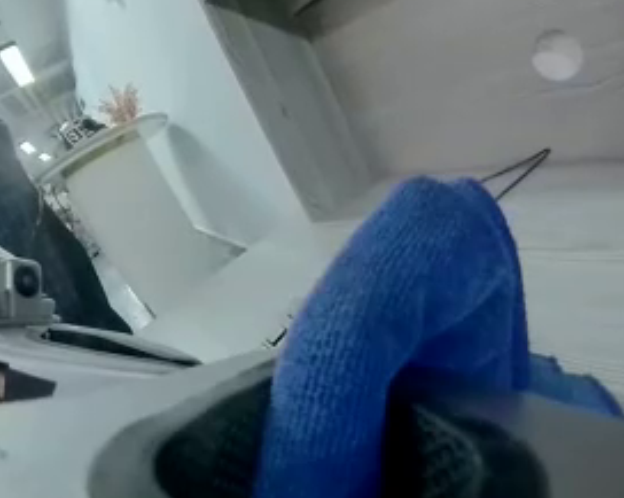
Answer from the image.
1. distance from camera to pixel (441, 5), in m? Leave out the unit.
0.289
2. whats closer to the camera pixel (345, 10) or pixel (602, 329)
pixel (602, 329)
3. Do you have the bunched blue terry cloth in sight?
Yes.
